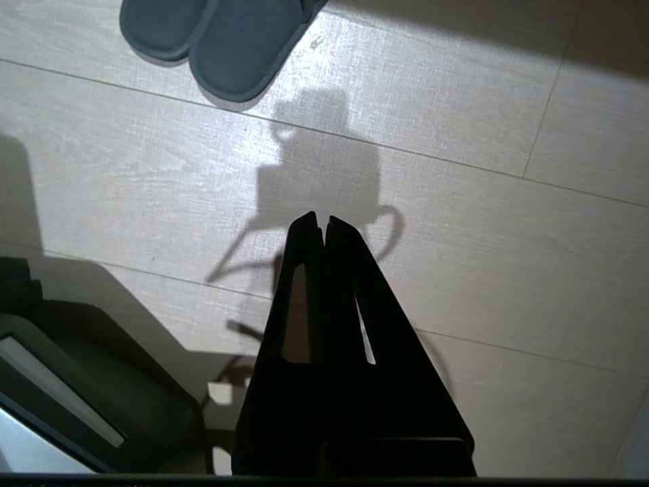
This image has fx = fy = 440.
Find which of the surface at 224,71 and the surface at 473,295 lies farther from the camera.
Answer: surface at 473,295
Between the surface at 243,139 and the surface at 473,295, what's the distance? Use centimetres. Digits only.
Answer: 31.4
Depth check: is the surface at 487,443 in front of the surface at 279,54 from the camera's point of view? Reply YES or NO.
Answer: NO
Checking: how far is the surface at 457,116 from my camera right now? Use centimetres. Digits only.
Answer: 46.9
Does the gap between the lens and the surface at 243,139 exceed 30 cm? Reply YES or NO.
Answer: YES
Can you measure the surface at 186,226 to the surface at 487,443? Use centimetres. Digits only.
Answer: 45.8
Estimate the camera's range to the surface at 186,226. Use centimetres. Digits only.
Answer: 47.6
